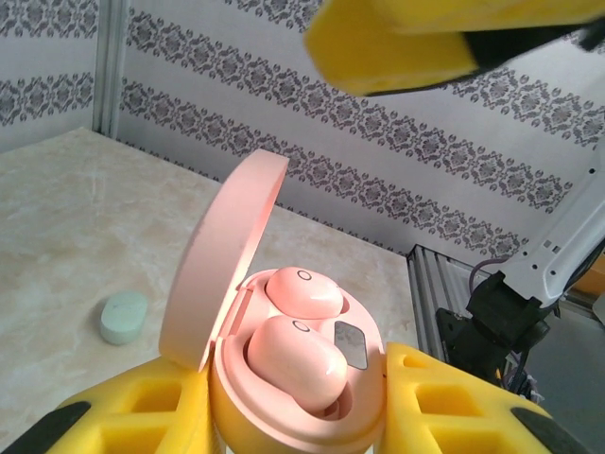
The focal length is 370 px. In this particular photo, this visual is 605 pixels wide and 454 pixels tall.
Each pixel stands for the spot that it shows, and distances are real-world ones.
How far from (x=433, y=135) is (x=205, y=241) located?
0.714 m

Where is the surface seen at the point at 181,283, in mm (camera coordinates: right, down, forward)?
(-21, 10, 67)

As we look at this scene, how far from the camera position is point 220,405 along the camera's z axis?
2.82 inches

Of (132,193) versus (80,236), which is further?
(132,193)

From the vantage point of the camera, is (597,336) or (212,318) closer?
(212,318)

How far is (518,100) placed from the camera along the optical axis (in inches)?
25.40

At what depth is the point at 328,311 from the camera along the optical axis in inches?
3.85

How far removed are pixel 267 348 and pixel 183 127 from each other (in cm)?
79.0

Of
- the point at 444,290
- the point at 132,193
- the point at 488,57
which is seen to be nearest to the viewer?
the point at 488,57

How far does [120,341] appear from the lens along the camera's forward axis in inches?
14.66

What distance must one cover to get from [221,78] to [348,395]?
2.461ft

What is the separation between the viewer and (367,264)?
0.672 metres

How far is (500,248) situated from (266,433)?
0.831m

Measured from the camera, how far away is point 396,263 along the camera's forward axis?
713 millimetres

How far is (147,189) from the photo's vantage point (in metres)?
0.637

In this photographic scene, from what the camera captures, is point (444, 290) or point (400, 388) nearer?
point (400, 388)

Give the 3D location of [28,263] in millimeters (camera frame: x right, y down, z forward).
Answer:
(-307, 38, 422)

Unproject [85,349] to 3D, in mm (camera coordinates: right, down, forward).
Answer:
(-205, 116, 359)

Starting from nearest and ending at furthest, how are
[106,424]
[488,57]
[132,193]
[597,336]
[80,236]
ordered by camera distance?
[106,424] < [488,57] < [80,236] < [132,193] < [597,336]

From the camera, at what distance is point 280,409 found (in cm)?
6.7

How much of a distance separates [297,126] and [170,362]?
2.317 feet

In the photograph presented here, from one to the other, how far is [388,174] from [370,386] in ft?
2.322

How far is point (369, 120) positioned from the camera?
0.710m
